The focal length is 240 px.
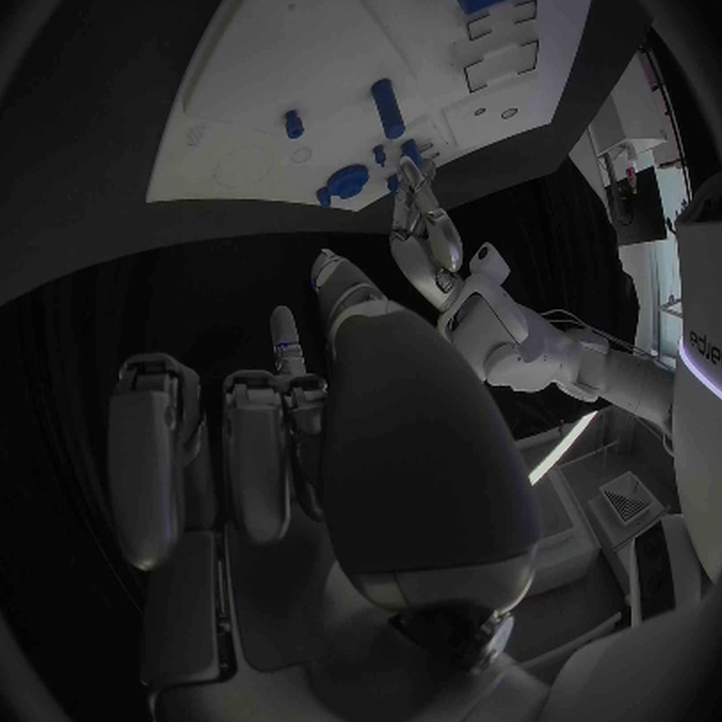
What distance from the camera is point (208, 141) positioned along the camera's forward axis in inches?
5.46

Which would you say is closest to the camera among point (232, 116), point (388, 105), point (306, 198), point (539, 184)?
point (232, 116)

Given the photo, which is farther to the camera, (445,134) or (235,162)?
(445,134)

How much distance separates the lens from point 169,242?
255 mm

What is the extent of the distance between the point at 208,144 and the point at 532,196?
147.2cm

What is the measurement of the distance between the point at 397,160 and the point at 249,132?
0.743 feet

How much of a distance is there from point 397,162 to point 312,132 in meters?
0.182

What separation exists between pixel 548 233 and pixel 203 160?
148.8 centimetres

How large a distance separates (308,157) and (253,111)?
0.120 meters

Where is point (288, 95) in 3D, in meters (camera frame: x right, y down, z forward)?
(-0.048, -0.149, 0.122)

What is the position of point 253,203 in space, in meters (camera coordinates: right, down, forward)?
(-0.147, -0.175, 0.281)

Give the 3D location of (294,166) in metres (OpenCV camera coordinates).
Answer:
(-0.076, -0.182, 0.236)

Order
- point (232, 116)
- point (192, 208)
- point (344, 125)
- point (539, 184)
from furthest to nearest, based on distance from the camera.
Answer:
point (539, 184) > point (192, 208) > point (344, 125) > point (232, 116)

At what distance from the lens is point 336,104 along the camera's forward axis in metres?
0.148

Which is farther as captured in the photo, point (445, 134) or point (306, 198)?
point (306, 198)

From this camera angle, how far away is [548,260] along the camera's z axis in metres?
1.026

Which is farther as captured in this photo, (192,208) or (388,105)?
(192,208)

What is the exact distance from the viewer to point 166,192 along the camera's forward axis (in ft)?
0.536

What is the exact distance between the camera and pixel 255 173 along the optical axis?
0.215 meters

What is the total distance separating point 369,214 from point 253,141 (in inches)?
16.12

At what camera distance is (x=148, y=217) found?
18.1 centimetres

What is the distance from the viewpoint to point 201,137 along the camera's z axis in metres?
0.131

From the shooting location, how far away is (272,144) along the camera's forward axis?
0.604 ft
